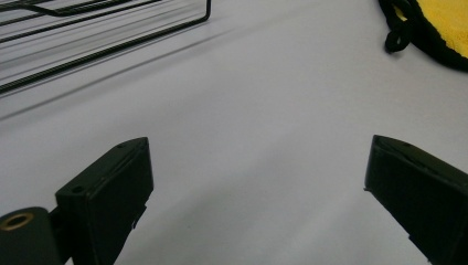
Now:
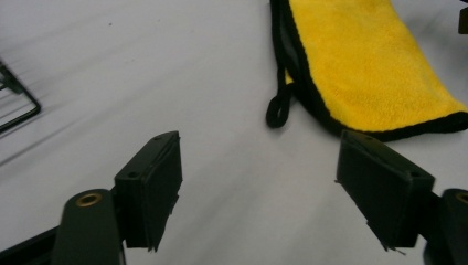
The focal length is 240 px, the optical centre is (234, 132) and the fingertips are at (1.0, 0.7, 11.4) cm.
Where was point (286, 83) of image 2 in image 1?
[402, 20]
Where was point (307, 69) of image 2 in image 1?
[420, 12]
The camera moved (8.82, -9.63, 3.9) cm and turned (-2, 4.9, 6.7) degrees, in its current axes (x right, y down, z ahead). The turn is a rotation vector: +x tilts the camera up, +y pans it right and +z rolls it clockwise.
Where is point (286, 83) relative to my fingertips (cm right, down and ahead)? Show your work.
In image 1: (402, 20)
Lens distortion: small
Corrected for the turn = (402, 20) rotated by (2, -4.9, -6.7) degrees = (362, -1)
Parallax in y = -1 - 83 = -84 px
Pixels from centre = -1 - 132 = -133 px
Depth = (focal length × move down - pixels from centre × move ahead) / parallax = (240 × (-9.63) - (-133) × 3.9) / (-84) = (-2311.2 - (-518.7)) / (-84) = -1792.5 / (-84) = 21.3 cm
Right of the camera = (x - centre x) × depth / focal length = (286 - 234) × 21.3 / 240 = 4.6 cm
Down from the camera = (y - centre y) × depth / focal length = (83 - 132) × 21.3 / 240 = -4.3 cm
Offset = (right, down, depth) - fingertips = (4.6, -4.3, 21.3) - (1.0, 0.7, 11.4) = (3.6, -5.0, 9.9) cm
Between the fingers? no
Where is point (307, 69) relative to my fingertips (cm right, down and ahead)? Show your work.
In image 1: (420, 12)
Lens distortion: small
Corrected for the turn = (420, 12) rotated by (2, -4.9, -6.7) degrees = (378, -10)
Parallax in y = -10 - 69 = -79 px
Pixels from centre = -10 - 132 = -142 px
Depth = (focal length × move down - pixels from centre × move ahead) / parallax = (240 × (-9.63) - (-142) × 3.9) / (-79) = (-2311.2 - (-553.8)) / (-79) = -1757.4 / (-79) = 22.2 cm
Right of the camera = (x - centre x) × depth / focal length = (307 - 234) × 22.2 / 240 = 6.8 cm
Down from the camera = (y - centre y) × depth / focal length = (69 - 132) × 22.2 / 240 = -5.8 cm
Offset = (right, down, depth) - fingertips = (6.8, -5.8, 22.2) - (1.0, 0.7, 11.4) = (5.8, -6.5, 10.8) cm
Between the fingers? no
